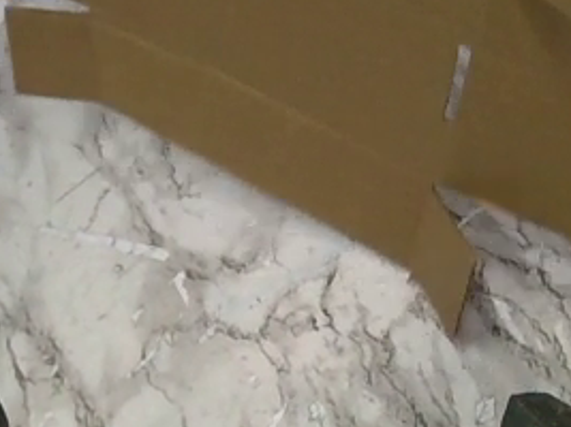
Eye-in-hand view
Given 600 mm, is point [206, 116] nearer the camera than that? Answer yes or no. Yes
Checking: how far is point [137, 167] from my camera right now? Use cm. 44.5 cm
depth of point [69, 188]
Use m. 0.459 m
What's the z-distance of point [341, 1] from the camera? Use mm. 303 mm
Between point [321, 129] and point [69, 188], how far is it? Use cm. 17.5 cm
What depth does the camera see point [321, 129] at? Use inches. 13.6 in
